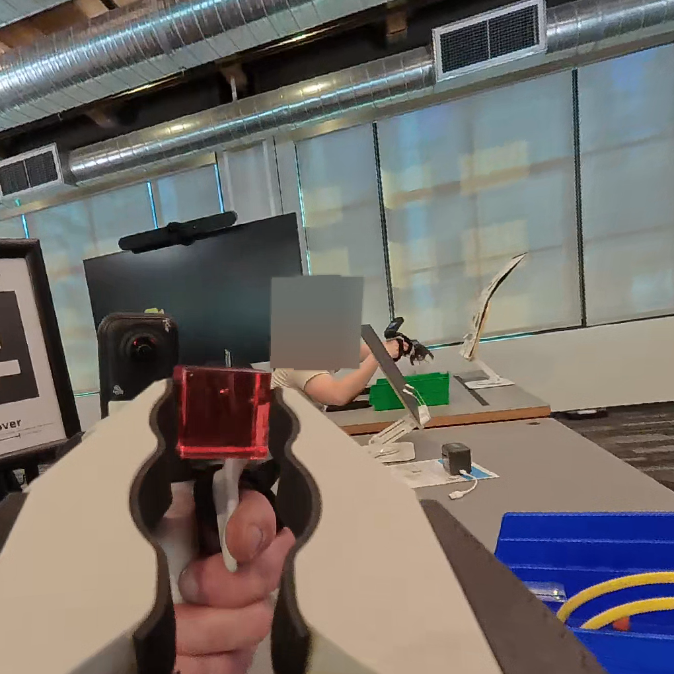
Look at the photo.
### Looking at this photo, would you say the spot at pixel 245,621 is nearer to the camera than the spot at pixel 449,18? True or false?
true

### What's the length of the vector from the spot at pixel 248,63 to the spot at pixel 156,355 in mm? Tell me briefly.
The distance is about 5151 millimeters.

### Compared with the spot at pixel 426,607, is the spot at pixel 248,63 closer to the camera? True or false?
false

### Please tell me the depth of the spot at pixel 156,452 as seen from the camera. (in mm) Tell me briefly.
Maybe 97 millimeters.

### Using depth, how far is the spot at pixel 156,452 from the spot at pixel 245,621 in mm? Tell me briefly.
About 153 millimeters apart.

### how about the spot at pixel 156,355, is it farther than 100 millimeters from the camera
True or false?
true

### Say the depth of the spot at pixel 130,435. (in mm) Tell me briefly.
The depth is 100 millimeters.

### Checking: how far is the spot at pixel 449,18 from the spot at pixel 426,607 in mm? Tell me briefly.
5231 millimeters or so.

